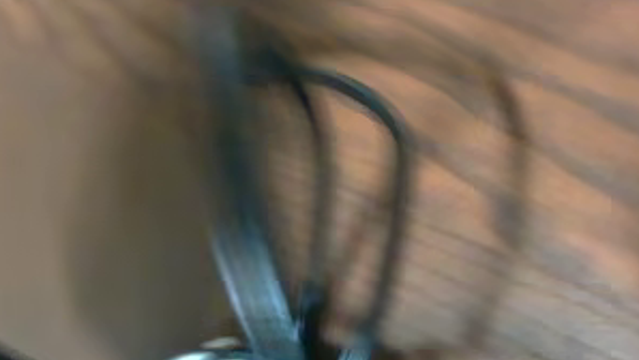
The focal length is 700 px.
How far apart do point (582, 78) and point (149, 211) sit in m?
0.155

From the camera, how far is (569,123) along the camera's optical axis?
0.155 meters

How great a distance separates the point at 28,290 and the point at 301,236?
15.6cm

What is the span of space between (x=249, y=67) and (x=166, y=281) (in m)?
0.077

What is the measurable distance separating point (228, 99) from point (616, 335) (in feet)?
0.464

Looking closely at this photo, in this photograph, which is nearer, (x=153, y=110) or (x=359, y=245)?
(x=359, y=245)

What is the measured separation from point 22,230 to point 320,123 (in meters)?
0.171

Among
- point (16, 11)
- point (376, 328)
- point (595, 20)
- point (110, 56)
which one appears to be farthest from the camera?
point (16, 11)

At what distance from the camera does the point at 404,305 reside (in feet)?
0.570

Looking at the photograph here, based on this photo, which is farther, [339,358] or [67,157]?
[67,157]

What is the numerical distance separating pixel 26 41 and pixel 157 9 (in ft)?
0.330

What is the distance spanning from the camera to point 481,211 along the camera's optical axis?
165 mm

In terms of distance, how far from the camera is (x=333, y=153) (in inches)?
7.80

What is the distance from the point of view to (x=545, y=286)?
5.96 inches

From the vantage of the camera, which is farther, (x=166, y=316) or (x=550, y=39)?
(x=166, y=316)

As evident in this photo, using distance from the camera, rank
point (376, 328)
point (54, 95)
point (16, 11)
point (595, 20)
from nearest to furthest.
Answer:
1. point (595, 20)
2. point (376, 328)
3. point (54, 95)
4. point (16, 11)

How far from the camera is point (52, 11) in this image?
1.056 feet

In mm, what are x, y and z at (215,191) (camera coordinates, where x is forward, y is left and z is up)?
(228, 34, -4)

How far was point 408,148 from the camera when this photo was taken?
18.2 centimetres

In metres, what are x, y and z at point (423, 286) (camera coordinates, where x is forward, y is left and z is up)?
(0.171, -0.026, -0.027)

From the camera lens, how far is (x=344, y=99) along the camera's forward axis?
0.200m

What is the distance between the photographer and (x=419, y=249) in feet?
0.571

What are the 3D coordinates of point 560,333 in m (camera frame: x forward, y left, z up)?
(0.147, -0.052, -0.033)
